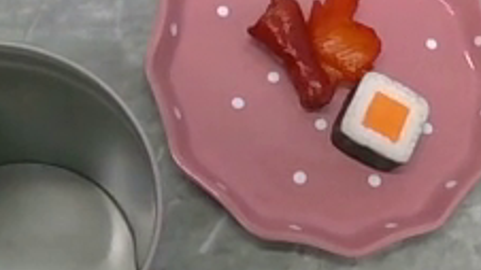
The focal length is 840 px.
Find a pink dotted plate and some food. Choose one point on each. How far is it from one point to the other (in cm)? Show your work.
Pink dotted plate: pixel (237, 126), depth ≈ 43.5 cm
Food: pixel (384, 115), depth ≈ 43.1 cm
Difference in the image plane ≈ 7.6 cm
Depth difference = 43.5 - 43.1 = 0.4 cm
Distance = sqrt(difference in the image plane^2 + depth difference^2) = sqrt(7.6^2 + 0.4^2) = 7.6 cm
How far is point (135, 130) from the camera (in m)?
0.277
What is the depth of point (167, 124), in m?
0.415
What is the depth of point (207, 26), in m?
0.441
